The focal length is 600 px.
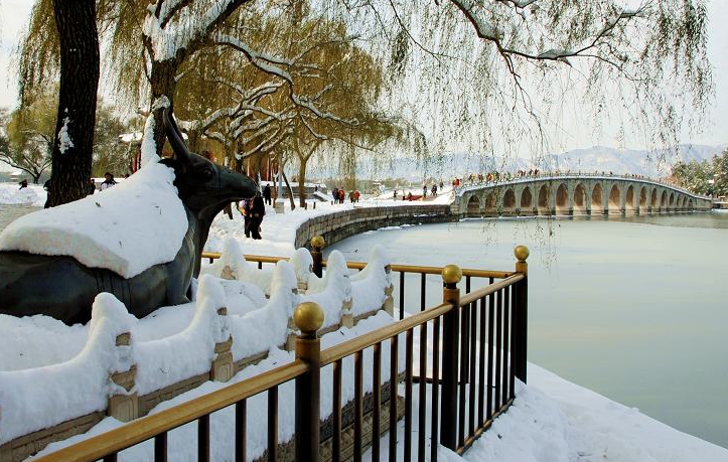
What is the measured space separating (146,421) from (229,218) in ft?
64.3

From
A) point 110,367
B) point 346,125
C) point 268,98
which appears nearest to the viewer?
point 110,367

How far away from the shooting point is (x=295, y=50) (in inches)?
463

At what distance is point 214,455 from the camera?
2738 mm

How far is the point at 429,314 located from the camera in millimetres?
2915

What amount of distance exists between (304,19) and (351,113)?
8.63 meters

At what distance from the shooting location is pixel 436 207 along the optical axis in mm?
40584

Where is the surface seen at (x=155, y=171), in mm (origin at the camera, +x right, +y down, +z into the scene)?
(-1357, -389, 3979)

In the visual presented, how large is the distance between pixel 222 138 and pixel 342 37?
34.2 ft

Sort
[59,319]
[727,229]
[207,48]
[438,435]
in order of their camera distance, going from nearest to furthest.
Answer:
[59,319] < [438,435] < [207,48] < [727,229]

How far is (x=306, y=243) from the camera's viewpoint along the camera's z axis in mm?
18840

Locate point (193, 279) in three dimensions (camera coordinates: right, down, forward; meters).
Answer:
(-1.18, 0.34, 4.26)

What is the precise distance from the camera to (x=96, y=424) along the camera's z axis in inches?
94.7

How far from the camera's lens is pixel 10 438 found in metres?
2.10

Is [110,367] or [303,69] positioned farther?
[303,69]

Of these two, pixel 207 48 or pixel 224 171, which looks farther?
pixel 207 48

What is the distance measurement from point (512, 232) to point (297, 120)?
53.6 ft

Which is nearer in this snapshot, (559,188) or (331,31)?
(331,31)

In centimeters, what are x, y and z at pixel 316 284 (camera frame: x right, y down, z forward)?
(-36, 41, 468)

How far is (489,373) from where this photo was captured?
12.9 ft

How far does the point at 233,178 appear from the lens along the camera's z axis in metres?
4.26

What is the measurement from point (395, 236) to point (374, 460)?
86.9ft

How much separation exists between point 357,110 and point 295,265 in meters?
11.0
